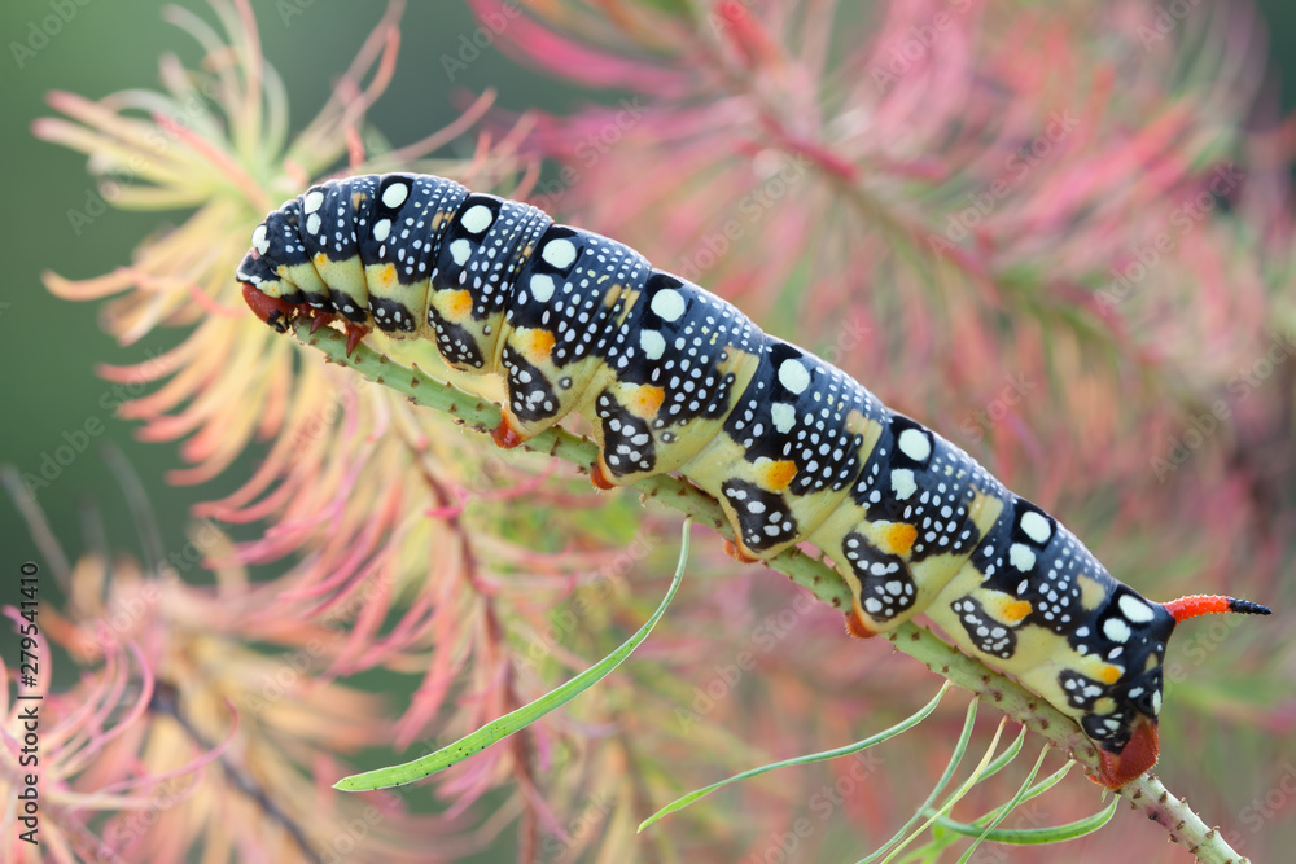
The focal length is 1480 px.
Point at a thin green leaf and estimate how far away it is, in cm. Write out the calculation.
Position in the image: (517, 715)
Endpoints: (344, 790), (683, 573)
Apparent size = sqrt((683 - 344)^2 + (790 - 573)^2) = 403 px
Physical size ≈ 2.9 cm
Distance from the camera = focal length * physical size / apparent size = 1480 * 2.9 / 403 = 10.7 cm
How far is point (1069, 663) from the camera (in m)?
0.14
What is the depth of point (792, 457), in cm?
13.4
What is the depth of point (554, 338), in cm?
13.2
